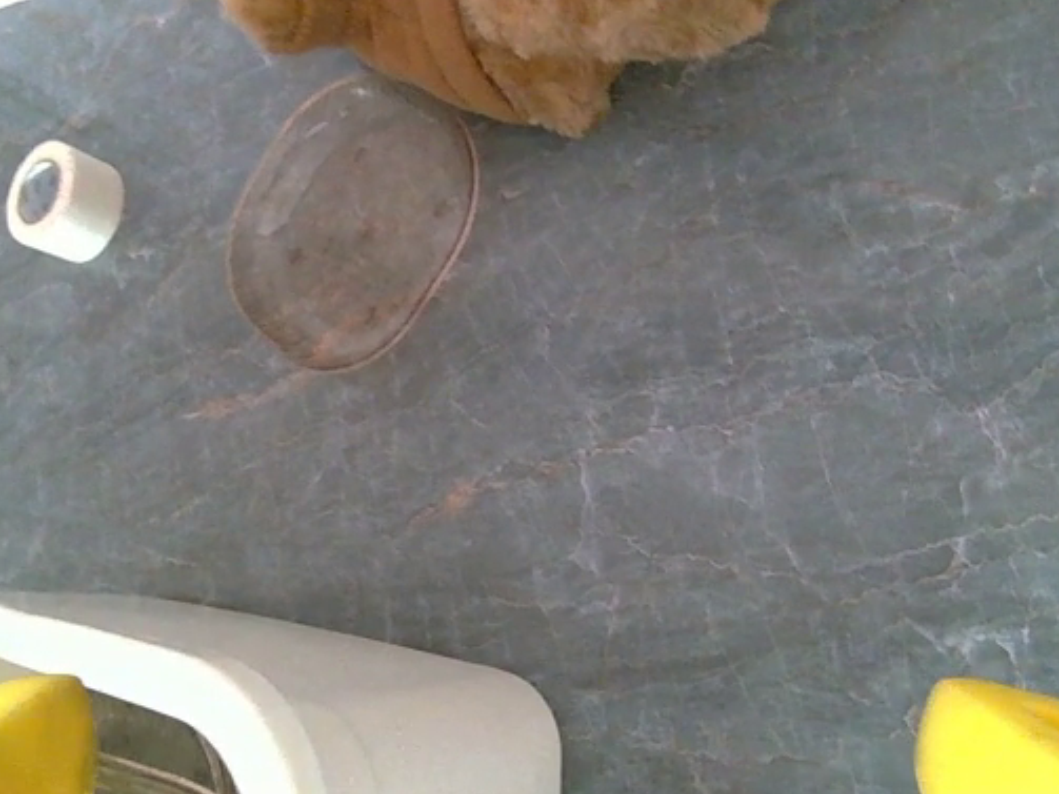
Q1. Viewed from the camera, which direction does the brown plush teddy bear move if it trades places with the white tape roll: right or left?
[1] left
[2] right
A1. 1

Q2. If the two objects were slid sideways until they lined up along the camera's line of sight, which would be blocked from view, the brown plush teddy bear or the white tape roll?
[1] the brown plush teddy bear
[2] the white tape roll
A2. 2

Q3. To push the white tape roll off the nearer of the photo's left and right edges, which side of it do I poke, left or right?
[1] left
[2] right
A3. 2

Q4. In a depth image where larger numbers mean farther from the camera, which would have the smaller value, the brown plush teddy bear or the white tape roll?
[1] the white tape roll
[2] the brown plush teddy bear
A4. 2

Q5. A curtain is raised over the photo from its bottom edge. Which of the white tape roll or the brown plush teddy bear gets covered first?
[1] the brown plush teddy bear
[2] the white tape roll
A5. 2

